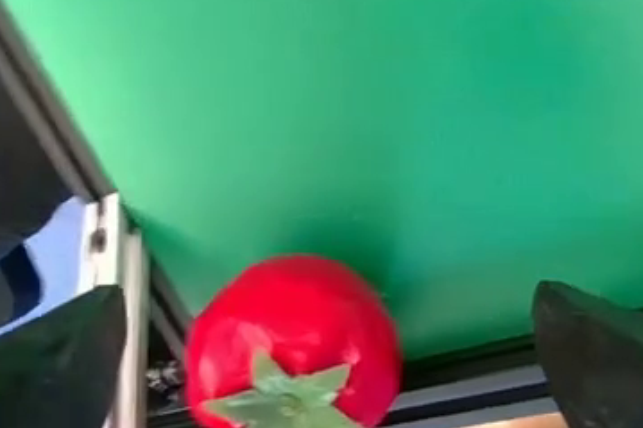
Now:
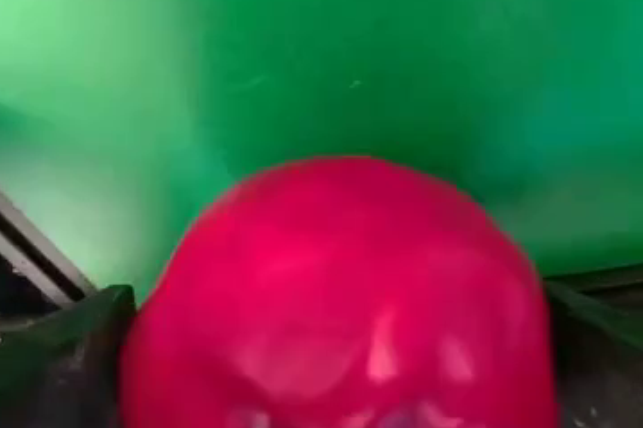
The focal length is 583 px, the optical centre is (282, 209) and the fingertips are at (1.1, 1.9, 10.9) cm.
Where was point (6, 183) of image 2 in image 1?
[176, 283]
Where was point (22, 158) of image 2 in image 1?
[188, 268]
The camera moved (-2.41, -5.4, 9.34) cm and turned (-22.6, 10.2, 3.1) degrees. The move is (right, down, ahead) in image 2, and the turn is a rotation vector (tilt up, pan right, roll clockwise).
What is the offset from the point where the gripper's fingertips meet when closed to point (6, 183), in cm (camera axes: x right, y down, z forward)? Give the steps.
Match in image 1: (176, 283)
Lens distortion: small
Corrected for the turn = (176, 283) rotated by (22.6, -10.2, -3.1) degrees = (56, 55)
Parallax in y = 55 − 183 = -128 px
Pixels from centre = 55 − 209 = -154 px
Depth = (focal length × move down − pixels from centre × move ahead) / parallax = (583 × (-5.4) − (-154) × 9.34) / (-128) = (-3148.2 − (-1438.36)) / (-128) = -1709.84 / (-128) = 13.4 cm
Right of the camera = (x − centre x) × depth / focal length = (6 − 282) × 13.4 / 583 = -6.3 cm
Down from the camera = (y − centre y) × depth / focal length = (183 − 209) × 13.4 / 583 = -0.6 cm
From the fingertips = (right, down, depth) − fingertips = (-6.3, -0.6, 13.4) − (1.1, 1.9, 10.9) = (-7.4, -2.5, 2.5) cm
Would the fingertips close on that exact spot? no
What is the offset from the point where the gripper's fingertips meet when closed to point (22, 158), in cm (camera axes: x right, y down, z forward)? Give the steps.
Match in image 1: (188, 268)
Lens distortion: small
Corrected for the turn = (188, 268) rotated by (22.6, -10.2, -3.1) degrees = (67, 38)
Parallax in y = 38 − 158 = -120 px
Pixels from centre = 38 − 209 = -171 px
Depth = (focal length × move down − pixels from centre × move ahead) / parallax = (583 × (-5.4) − (-171) × 9.34) / (-120) = (-3148.2 − (-1597.14)) / (-120) = -1551.06 / (-120) = 12.9 cm
Right of the camera = (x − centre x) × depth / focal length = (22 − 282) × 12.9 / 583 = -5.8 cm
Down from the camera = (y − centre y) × depth / focal length = (158 − 209) × 12.9 / 583 = -1.1 cm
From the fingertips = (right, down, depth) − fingertips = (-5.8, -1.1, 12.9) − (1.1, 1.9, 10.9) = (-6.9, -3.0, 2.0) cm
Would the fingertips close on that exact spot? no
